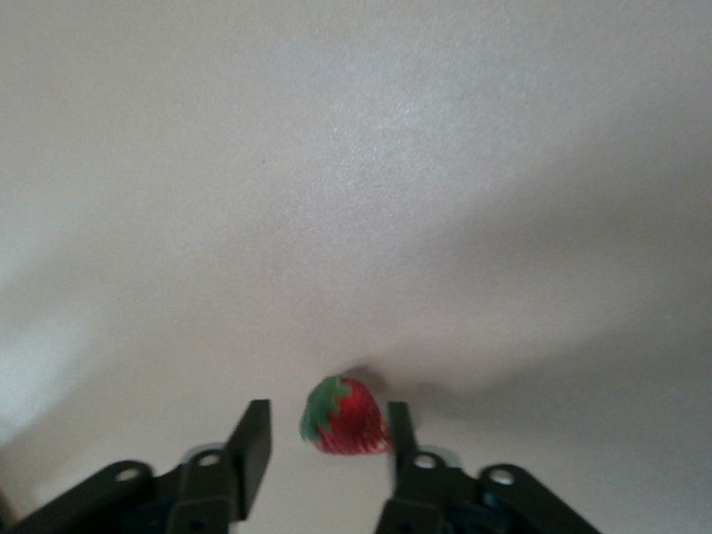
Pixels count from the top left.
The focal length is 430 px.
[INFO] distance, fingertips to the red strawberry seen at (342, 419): 6 mm.
